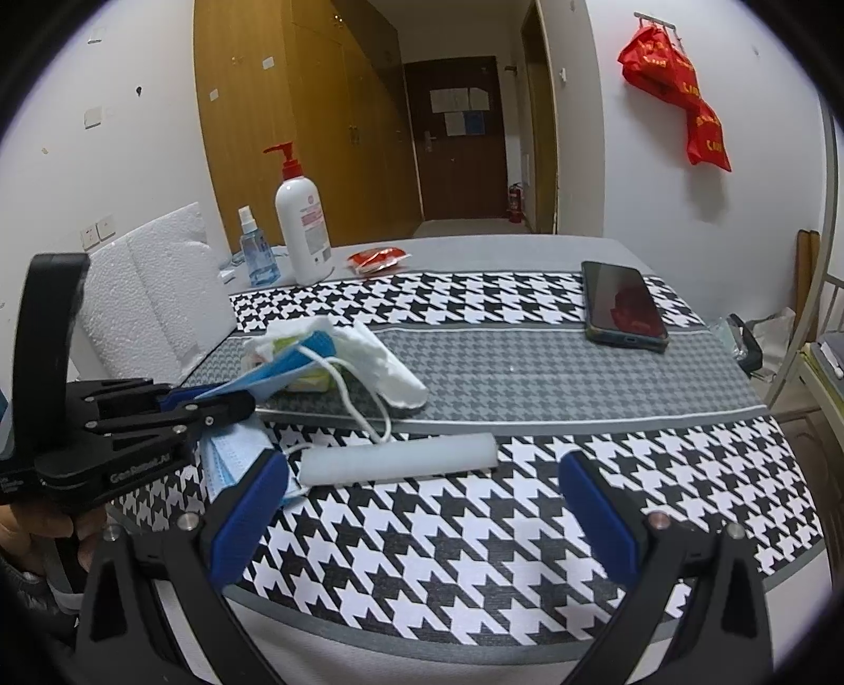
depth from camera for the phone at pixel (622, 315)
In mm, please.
245 mm.
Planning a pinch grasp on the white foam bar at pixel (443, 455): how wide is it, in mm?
21 mm.
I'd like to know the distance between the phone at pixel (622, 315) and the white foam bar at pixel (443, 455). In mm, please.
205 mm.
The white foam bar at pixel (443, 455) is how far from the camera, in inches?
6.4 in.
